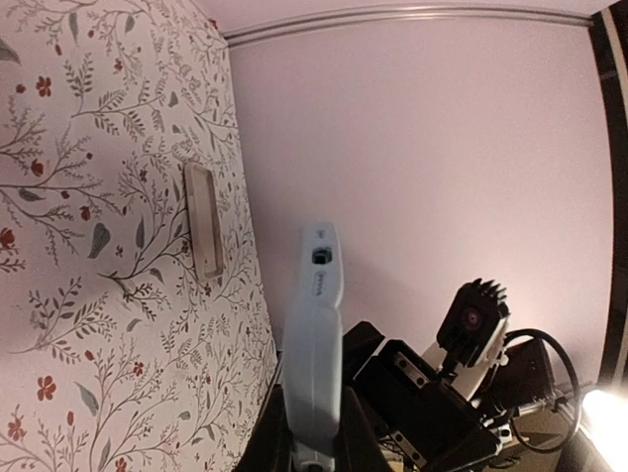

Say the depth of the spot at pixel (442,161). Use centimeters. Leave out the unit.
67.5

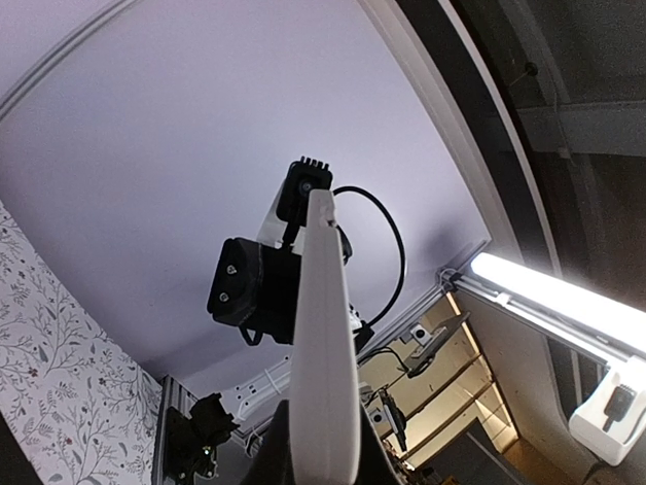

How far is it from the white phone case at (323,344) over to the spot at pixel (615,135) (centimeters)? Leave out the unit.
234.6

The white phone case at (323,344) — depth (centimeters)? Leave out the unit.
6.8

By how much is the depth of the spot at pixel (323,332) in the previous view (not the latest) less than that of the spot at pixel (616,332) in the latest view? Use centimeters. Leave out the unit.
36.5

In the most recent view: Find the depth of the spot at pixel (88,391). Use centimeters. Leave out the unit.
47.1

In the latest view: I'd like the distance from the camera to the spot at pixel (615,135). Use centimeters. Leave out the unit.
151.0

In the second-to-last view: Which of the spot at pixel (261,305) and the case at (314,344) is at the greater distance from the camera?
spot at pixel (261,305)

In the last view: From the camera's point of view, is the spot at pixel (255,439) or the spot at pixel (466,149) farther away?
spot at pixel (466,149)

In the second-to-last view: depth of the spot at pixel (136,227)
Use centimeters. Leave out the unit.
28.3

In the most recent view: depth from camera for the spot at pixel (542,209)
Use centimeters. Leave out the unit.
212.9

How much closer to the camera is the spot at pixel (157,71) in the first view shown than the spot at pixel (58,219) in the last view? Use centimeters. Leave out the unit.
27.6

